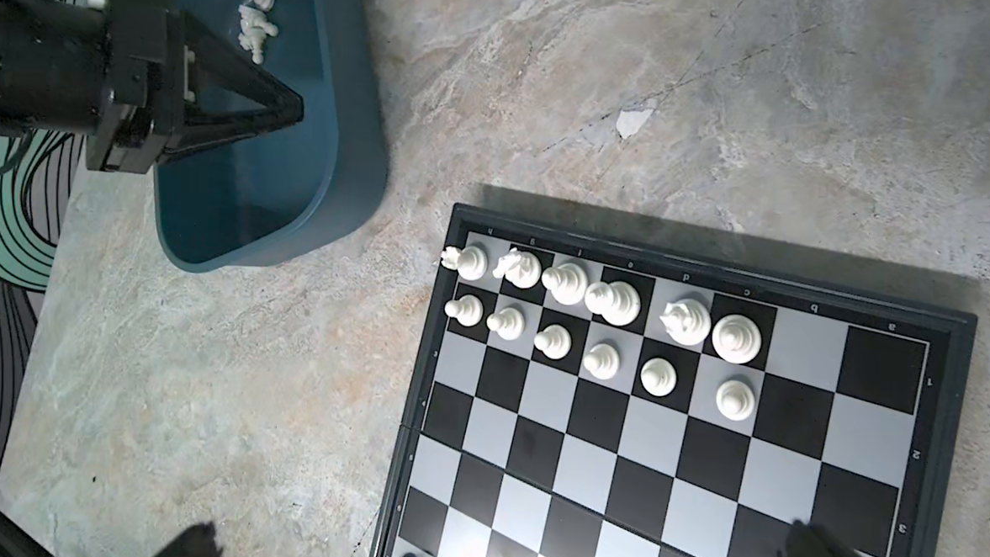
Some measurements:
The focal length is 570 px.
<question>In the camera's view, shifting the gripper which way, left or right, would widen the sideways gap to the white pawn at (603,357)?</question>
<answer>left</answer>
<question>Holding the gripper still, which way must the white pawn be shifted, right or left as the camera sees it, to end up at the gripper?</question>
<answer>left</answer>
